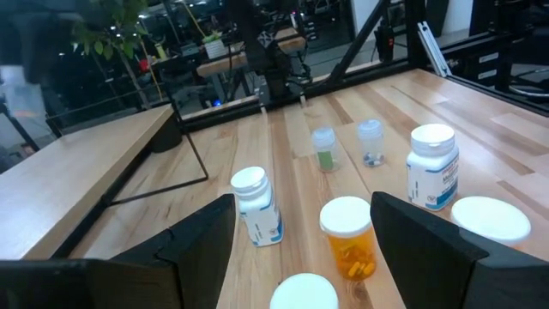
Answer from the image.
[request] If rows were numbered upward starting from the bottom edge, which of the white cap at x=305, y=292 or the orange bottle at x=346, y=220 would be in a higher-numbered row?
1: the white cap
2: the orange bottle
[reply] 2: the orange bottle
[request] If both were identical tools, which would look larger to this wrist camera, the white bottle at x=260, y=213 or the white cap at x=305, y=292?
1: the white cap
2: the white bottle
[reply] 1: the white cap
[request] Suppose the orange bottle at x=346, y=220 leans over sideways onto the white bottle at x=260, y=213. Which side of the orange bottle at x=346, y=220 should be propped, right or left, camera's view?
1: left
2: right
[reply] 1: left
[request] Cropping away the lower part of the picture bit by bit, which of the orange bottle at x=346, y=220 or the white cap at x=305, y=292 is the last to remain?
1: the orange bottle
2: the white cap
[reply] 1: the orange bottle
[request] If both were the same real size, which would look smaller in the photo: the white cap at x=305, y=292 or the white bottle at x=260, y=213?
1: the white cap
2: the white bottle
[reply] 2: the white bottle
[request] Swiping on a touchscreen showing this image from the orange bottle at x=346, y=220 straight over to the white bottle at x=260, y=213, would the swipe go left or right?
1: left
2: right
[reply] 1: left
